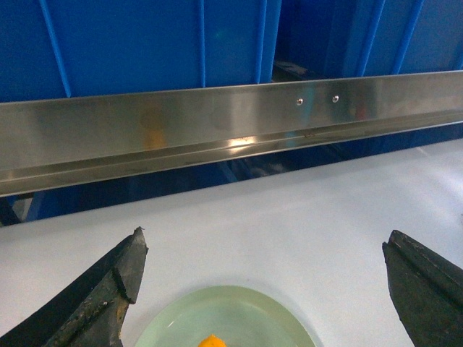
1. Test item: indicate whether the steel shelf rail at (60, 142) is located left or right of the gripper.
left
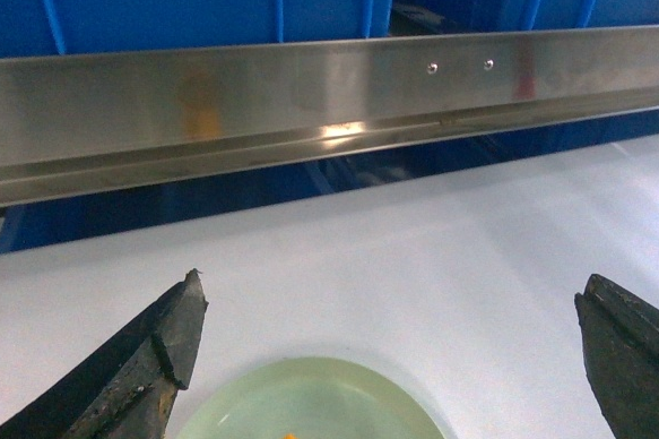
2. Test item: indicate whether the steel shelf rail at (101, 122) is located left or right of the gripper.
left
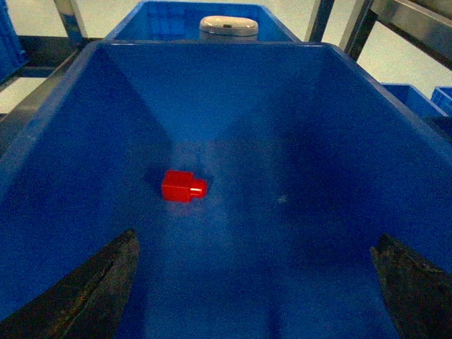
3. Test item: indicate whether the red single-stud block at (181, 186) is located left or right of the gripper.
left
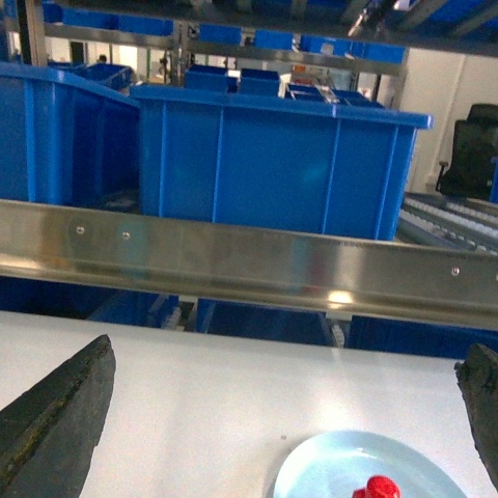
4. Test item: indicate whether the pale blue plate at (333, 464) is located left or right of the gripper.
right
